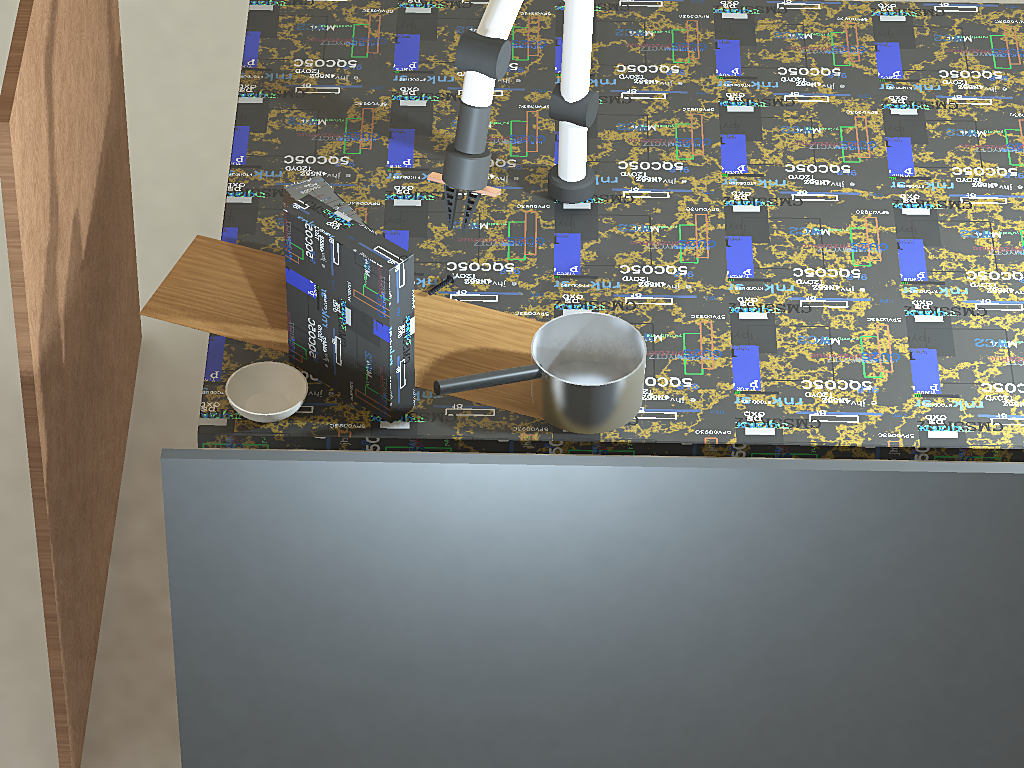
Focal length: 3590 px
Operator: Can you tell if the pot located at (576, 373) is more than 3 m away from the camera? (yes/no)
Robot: Yes.
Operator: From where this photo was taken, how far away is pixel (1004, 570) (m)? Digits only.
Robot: 4.93
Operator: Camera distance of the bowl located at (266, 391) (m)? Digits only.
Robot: 5.32
